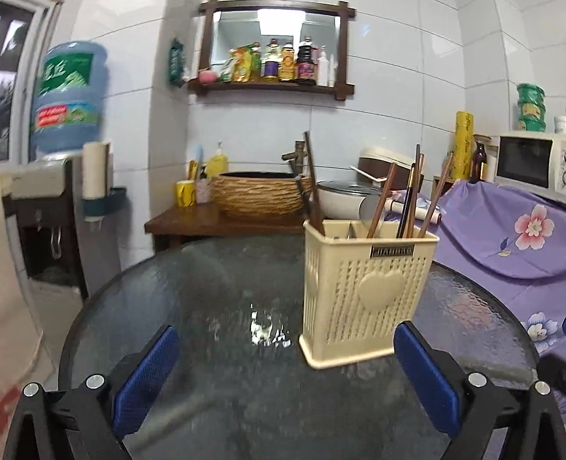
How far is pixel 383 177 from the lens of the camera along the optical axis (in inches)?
40.64

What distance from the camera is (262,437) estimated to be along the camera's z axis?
185 mm

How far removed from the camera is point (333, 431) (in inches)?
7.55

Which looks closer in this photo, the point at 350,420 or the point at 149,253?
the point at 350,420

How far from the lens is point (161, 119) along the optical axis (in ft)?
2.945

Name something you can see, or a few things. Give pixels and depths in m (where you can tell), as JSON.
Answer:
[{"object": "white pot", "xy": [347, 203], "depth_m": 0.864}, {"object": "woven basket", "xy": [262, 195], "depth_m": 0.860}, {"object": "water dispenser", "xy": [65, 98]}, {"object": "purple flowered cloth", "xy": [528, 234]}, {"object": "round dark glass table", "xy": [209, 286]}, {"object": "white microwave", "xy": [537, 164]}]

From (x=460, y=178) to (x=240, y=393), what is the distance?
130.9 cm

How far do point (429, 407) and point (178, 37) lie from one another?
1296mm

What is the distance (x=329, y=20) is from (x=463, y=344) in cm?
145.1

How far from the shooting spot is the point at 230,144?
1.224m

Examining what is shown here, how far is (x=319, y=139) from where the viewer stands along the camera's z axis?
1.226 metres

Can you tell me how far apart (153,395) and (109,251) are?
3.227 ft

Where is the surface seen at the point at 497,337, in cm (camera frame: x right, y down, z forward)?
(35.1, 16.8, 30.6)

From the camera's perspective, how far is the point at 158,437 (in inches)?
6.58

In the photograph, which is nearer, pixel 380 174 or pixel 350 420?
pixel 350 420

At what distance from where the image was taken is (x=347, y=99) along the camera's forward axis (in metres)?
1.173

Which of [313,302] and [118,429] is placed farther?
[313,302]

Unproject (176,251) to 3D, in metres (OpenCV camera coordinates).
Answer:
(-0.257, 0.049, 0.611)
